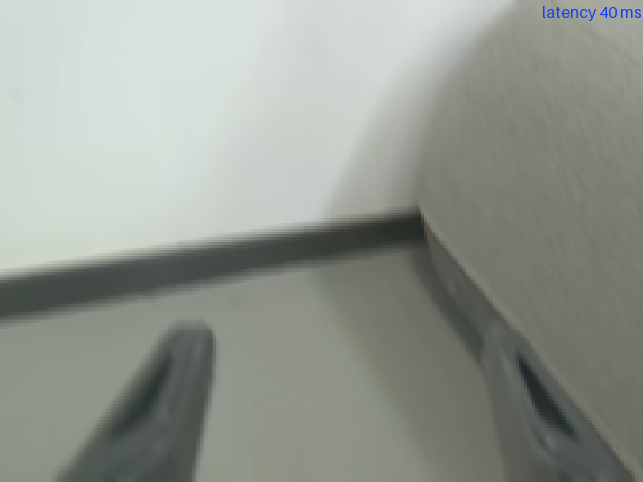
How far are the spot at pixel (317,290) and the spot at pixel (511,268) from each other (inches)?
8.7
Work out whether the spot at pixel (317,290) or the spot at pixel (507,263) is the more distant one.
spot at pixel (317,290)
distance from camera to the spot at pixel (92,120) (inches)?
21.0
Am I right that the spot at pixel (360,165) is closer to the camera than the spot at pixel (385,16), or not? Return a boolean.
false
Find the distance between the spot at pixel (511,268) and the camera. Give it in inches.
20.9
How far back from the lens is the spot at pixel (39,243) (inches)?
22.9
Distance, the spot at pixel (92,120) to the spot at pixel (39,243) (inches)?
4.8
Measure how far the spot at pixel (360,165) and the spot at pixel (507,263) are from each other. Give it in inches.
8.0
